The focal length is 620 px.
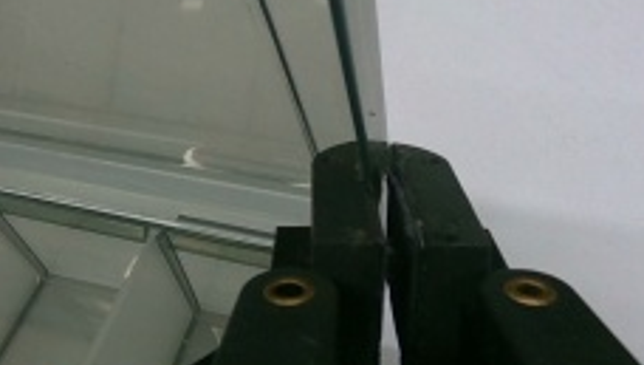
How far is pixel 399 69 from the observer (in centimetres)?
22.2

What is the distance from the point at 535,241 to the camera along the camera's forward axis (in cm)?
17.7

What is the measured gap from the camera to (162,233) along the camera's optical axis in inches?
5.47

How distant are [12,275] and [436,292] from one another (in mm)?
134

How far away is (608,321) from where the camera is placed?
16.2 centimetres

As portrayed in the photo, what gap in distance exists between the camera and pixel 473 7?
0.786ft

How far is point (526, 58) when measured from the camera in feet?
0.73

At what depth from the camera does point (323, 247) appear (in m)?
0.07

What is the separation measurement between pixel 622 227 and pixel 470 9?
106 mm

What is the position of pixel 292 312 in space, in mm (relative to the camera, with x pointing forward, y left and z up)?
(65, 3, -14)

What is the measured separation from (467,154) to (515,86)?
0.04 meters

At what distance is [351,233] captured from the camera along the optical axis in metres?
0.08

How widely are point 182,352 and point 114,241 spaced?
3.5 centimetres

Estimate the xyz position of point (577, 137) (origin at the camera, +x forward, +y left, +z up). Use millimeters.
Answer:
(198, -83, 15)

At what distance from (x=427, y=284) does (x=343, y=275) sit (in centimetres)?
1.0

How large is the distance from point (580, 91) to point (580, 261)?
67 mm

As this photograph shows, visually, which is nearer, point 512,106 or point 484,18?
point 512,106

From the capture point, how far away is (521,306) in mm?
66

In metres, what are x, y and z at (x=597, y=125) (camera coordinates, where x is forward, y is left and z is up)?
(0.200, -0.090, 0.019)
